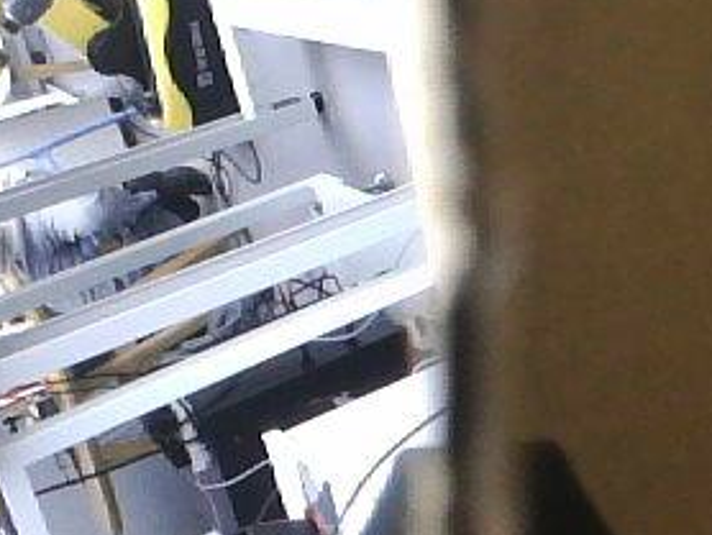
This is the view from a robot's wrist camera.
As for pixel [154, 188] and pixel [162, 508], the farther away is pixel [154, 188].
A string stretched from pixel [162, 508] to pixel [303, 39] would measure 1.14 m.
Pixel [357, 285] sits 2.39 m from the camera.
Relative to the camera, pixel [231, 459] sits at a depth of 2.31 m.
